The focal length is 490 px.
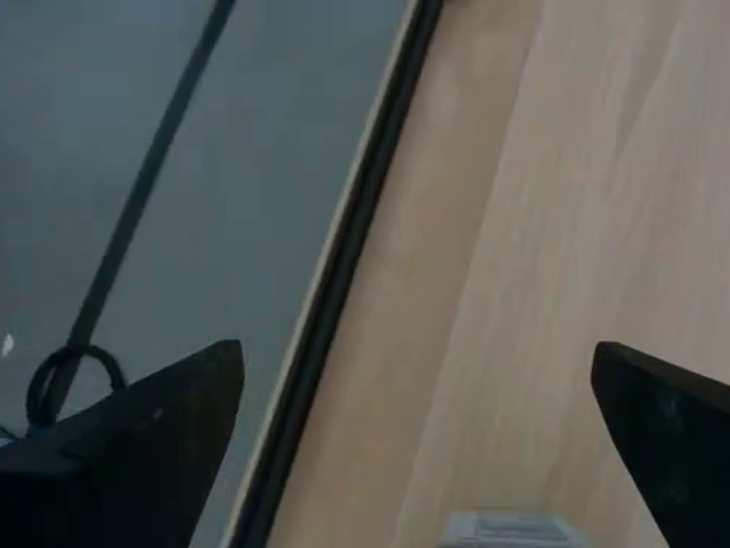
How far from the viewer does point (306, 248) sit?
1293 mm

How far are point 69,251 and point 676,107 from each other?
5.367 feet

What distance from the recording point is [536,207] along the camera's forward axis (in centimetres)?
21.5

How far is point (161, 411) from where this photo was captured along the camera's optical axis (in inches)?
2.92

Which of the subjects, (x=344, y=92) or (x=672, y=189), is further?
(x=344, y=92)

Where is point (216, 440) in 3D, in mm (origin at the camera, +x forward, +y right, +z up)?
(93, -28, -31)

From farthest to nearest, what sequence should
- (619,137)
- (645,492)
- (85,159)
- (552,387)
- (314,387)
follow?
(85,159), (314,387), (619,137), (552,387), (645,492)

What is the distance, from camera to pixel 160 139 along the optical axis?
1.553 meters

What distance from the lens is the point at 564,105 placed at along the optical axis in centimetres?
22.7

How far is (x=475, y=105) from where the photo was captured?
40.9 cm

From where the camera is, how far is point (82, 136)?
164.2 cm

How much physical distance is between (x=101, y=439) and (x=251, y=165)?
1433 millimetres

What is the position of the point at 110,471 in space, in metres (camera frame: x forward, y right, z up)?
(0.062, -0.032, -0.025)

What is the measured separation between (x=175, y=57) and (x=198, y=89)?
0.190m

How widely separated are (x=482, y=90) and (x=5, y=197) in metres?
1.769

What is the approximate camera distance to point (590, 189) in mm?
211

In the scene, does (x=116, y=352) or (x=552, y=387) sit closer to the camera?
(x=552, y=387)
